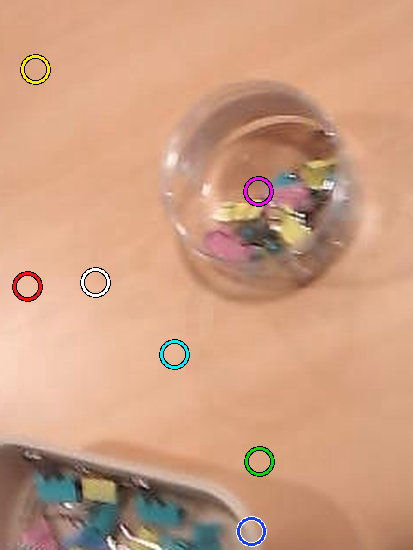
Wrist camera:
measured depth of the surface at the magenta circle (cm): 47
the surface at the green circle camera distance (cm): 44
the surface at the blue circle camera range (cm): 39
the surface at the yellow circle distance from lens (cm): 54
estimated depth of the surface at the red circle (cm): 51
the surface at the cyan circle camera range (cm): 47
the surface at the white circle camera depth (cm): 50
